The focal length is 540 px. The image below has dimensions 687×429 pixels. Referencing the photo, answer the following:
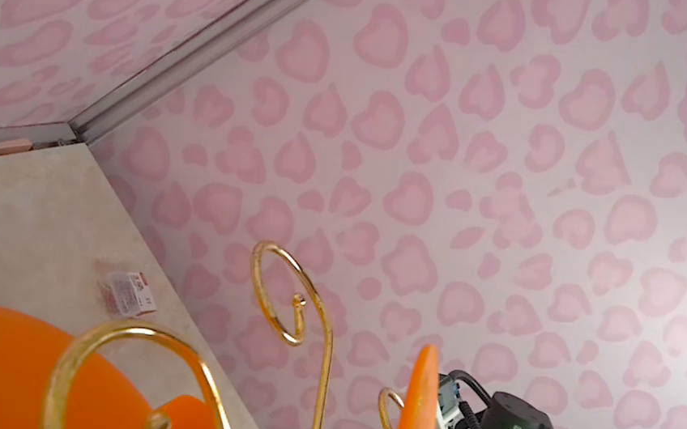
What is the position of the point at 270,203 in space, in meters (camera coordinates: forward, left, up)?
(0.811, 0.105, 0.009)

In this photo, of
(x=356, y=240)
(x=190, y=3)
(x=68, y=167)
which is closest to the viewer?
(x=190, y=3)

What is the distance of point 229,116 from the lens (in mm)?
793

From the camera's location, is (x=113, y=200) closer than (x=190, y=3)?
No

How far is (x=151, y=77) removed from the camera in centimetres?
76.8

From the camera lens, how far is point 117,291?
640mm

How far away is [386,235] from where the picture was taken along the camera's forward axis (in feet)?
2.63

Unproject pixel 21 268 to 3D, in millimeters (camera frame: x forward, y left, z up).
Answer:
(554, 317, -54)

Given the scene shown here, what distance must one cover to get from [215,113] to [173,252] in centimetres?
20.5

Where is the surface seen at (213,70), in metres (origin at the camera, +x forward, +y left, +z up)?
(0.783, 0.174, 0.174)

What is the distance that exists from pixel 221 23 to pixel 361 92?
193 mm

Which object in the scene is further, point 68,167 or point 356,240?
point 356,240

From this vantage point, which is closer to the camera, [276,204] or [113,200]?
[113,200]

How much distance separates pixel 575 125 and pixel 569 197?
0.09 m

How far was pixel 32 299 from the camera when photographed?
54.6cm

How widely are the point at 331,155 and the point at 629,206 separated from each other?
42.5cm

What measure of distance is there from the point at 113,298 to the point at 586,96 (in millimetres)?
643

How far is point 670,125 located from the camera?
73.3 centimetres

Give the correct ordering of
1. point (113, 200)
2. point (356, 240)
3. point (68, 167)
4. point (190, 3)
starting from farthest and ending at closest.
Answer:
point (356, 240) > point (113, 200) > point (68, 167) > point (190, 3)

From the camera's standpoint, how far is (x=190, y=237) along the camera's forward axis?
83.4 cm

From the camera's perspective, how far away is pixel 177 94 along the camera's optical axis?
795 mm

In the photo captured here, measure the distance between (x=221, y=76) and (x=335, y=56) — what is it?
0.16m

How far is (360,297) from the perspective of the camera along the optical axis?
82.4cm
